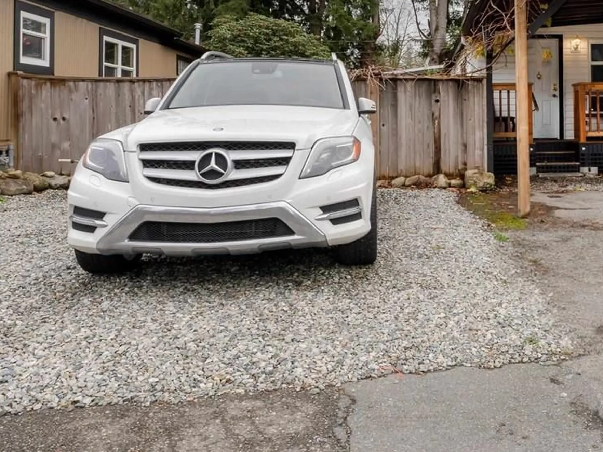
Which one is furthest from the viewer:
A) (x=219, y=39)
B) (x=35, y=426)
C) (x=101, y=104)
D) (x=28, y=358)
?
(x=219, y=39)

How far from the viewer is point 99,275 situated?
205 inches

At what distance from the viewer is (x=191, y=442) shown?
2.81 metres

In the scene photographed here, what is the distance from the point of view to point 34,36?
11.7 metres

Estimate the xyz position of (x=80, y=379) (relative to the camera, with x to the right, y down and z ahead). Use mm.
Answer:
(-1049, 749, 3508)

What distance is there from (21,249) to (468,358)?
4.45 meters

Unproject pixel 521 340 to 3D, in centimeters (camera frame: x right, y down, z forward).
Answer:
(130, 68, 368)

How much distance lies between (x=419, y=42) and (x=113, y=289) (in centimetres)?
1877

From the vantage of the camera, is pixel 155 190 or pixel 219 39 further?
pixel 219 39

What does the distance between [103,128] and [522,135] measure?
6.46 meters

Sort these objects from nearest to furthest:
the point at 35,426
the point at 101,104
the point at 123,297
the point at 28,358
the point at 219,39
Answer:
the point at 35,426 → the point at 28,358 → the point at 123,297 → the point at 101,104 → the point at 219,39

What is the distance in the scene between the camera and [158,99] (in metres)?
5.76

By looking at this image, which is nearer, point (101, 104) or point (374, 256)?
point (374, 256)

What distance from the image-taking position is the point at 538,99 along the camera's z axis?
13.0 m

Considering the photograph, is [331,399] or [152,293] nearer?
[331,399]

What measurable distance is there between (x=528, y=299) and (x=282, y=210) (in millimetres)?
1864

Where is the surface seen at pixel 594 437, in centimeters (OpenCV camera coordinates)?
(122, 88, 255)

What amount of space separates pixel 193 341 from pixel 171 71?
15338 mm

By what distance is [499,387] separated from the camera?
10.2 ft

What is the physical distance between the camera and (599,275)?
5.03m

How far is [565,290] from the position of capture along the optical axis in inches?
185

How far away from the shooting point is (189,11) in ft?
69.3

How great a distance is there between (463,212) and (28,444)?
5.77 m
